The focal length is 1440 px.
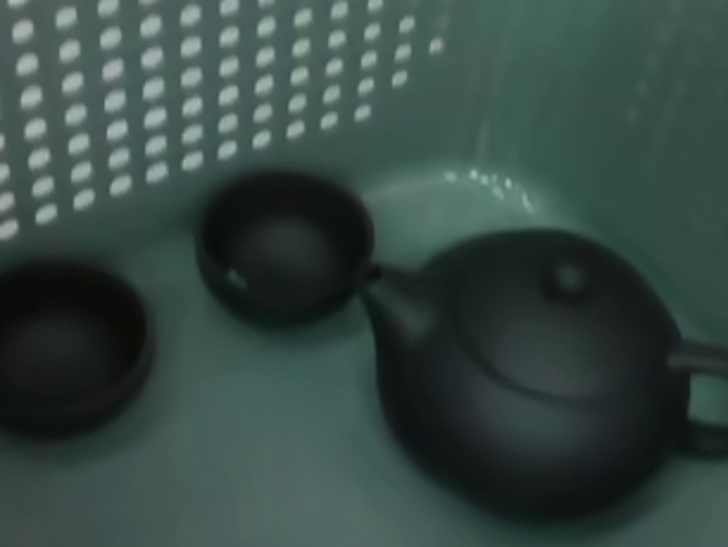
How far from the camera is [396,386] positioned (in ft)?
1.15

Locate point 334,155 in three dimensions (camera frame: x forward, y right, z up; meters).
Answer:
(0.407, -0.008, 0.033)

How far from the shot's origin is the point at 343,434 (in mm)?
376

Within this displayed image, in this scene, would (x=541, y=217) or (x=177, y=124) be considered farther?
(x=541, y=217)

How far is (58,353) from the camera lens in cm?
37.2

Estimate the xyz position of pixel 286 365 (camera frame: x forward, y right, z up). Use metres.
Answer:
(0.387, -0.020, -0.024)

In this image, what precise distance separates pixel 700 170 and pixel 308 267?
10.9 centimetres

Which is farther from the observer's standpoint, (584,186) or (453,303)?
(584,186)

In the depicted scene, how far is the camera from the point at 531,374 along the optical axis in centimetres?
34.1

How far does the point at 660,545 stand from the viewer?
0.37m

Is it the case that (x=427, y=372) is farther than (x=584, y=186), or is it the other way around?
(x=584, y=186)

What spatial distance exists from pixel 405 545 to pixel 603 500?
0.05m

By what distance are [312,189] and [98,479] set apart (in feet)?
0.31

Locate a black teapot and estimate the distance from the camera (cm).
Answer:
(546,374), 34.1 cm

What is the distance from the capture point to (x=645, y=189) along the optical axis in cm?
39.7

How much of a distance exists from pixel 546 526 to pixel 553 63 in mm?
127

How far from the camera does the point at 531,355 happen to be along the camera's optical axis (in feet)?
1.12

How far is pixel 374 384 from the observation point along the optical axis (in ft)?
1.26
